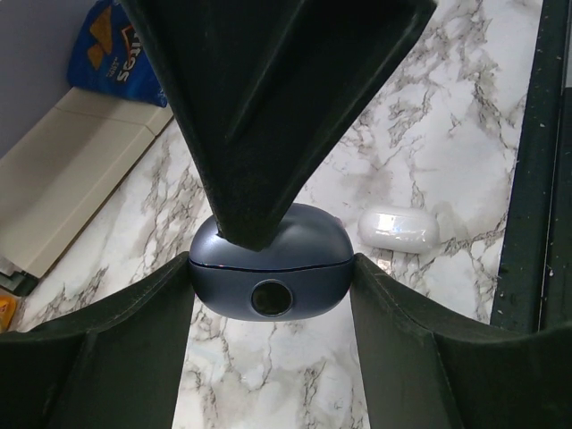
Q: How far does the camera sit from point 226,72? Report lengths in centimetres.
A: 8.1 cm.
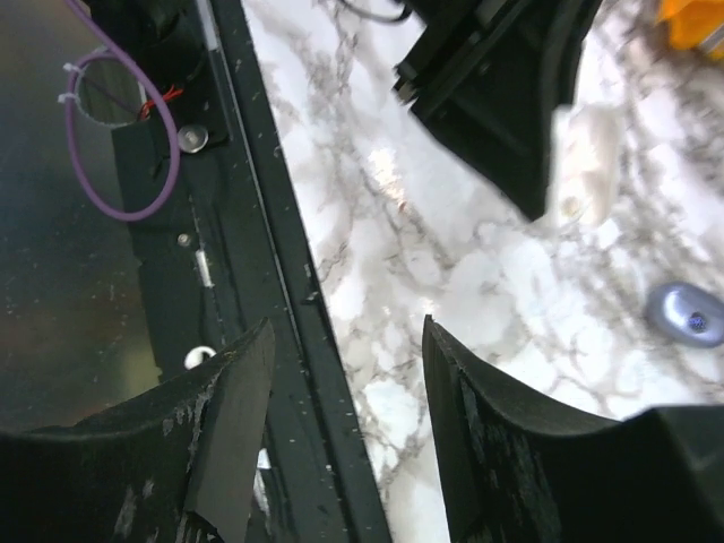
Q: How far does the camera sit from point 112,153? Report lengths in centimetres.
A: 42.9 cm.
